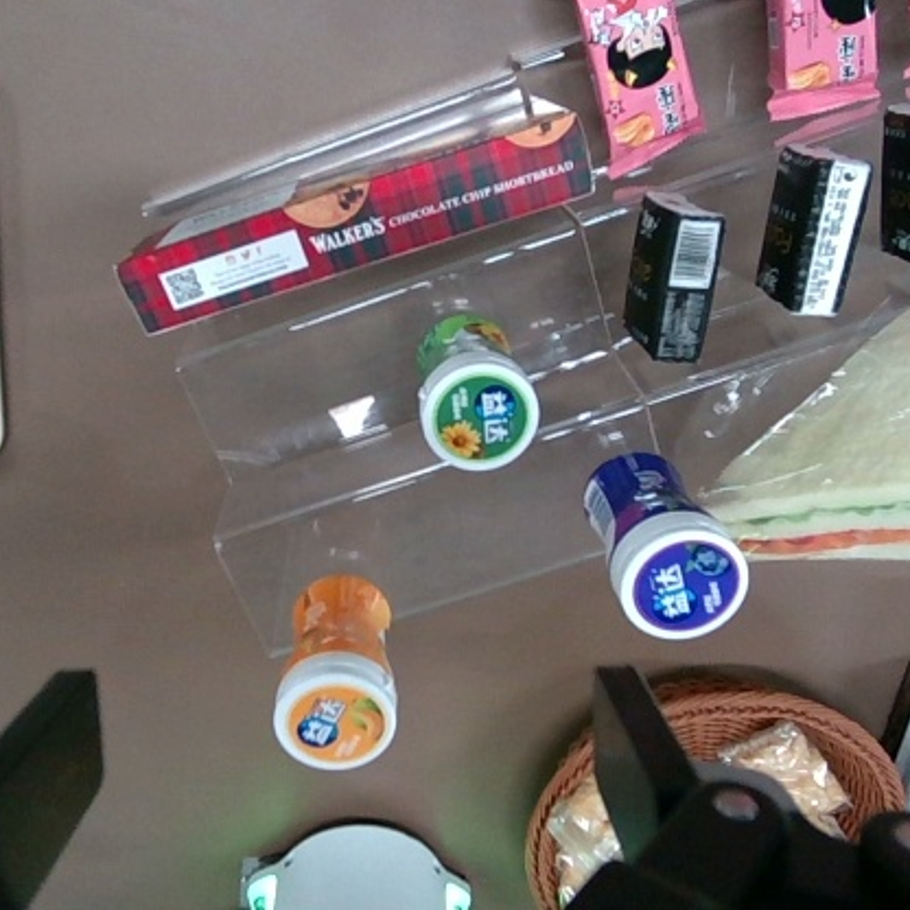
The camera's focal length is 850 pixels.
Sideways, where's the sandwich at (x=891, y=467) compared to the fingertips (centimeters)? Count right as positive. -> 21.0
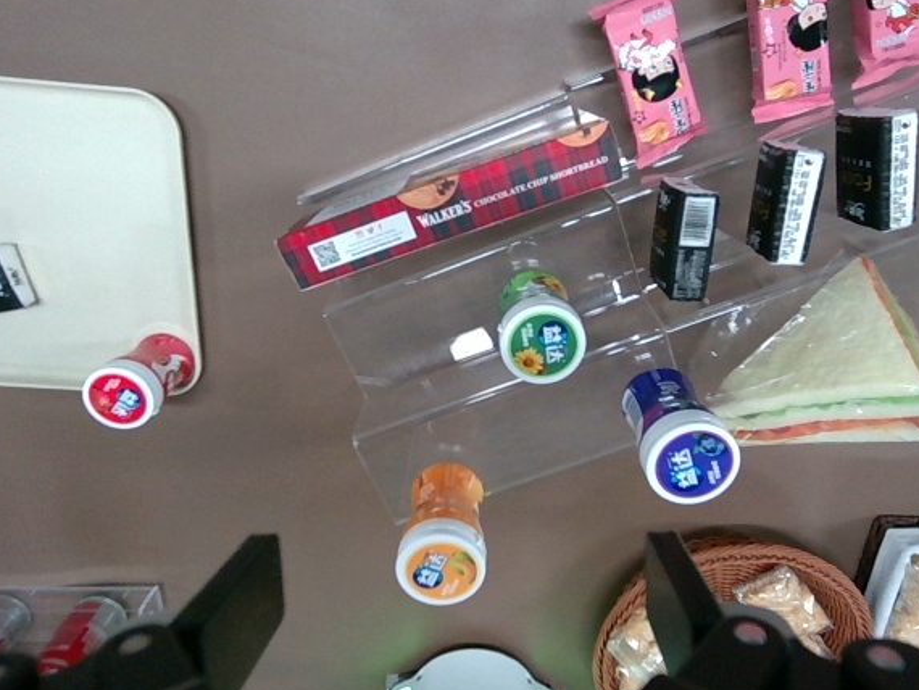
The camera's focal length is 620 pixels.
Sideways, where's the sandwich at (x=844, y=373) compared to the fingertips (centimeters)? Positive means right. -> 19.8
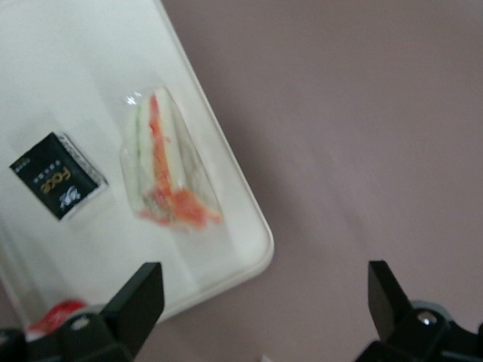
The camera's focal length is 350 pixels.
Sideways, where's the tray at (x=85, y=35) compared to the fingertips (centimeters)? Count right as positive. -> -21.1
